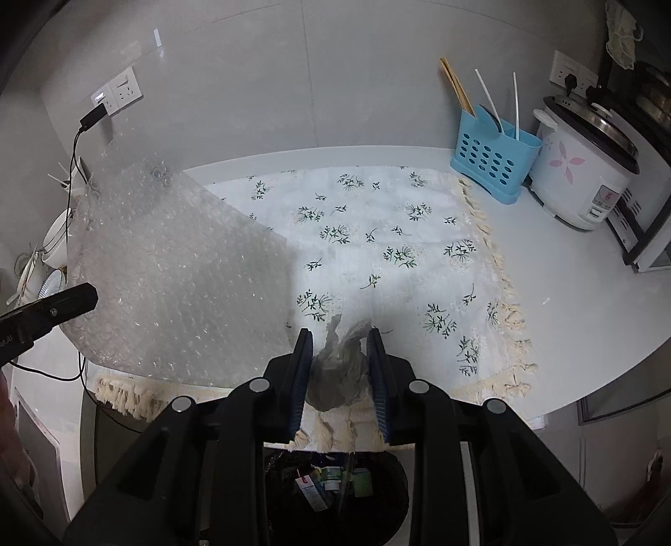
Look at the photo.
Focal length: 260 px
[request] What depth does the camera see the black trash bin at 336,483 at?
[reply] Roughly 0.481 metres.
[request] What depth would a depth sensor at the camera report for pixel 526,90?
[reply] Roughly 0.341 metres.
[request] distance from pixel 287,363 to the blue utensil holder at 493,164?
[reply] Roughly 0.469 metres.
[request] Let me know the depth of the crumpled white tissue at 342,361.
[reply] Roughly 0.123 metres.
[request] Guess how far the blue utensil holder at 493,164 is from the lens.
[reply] Roughly 0.378 metres.
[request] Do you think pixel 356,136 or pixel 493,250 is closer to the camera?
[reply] Pixel 493,250.
